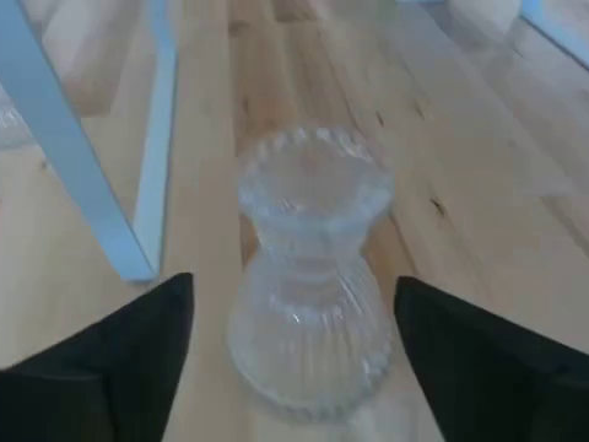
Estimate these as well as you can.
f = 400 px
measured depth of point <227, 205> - 210 millimeters
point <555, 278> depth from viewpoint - 181 millimeters
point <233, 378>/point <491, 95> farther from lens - Point <491, 95>
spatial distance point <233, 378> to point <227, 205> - 91 millimeters
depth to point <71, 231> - 197 millimeters
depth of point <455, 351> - 81 millimeters
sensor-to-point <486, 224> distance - 201 millimeters
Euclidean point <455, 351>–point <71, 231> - 189 millimeters
